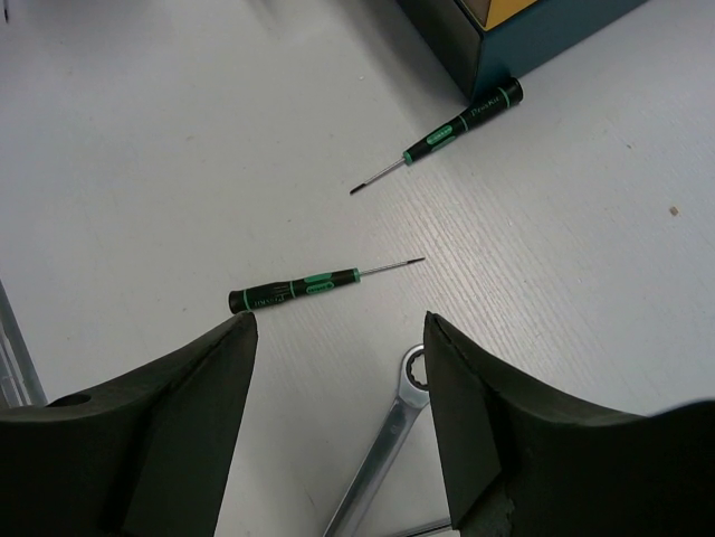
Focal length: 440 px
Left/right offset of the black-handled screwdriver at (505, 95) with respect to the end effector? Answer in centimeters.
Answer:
right: 11.5 cm
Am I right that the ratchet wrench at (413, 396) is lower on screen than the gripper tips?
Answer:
yes
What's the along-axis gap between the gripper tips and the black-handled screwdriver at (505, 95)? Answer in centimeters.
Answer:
~22.7 cm
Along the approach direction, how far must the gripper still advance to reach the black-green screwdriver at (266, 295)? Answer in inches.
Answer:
~4.4 in
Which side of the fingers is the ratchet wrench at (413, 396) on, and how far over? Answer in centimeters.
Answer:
right: 4.5 cm
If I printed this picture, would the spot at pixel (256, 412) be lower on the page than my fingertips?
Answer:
yes
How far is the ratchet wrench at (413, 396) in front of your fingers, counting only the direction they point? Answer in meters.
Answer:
~0.046 m
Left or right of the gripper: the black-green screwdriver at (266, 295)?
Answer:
left
